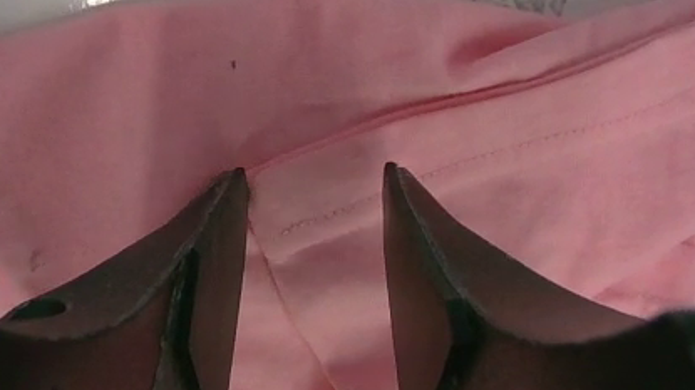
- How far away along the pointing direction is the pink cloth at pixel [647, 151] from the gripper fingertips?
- 1.5 centimeters
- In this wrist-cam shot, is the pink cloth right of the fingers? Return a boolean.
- true
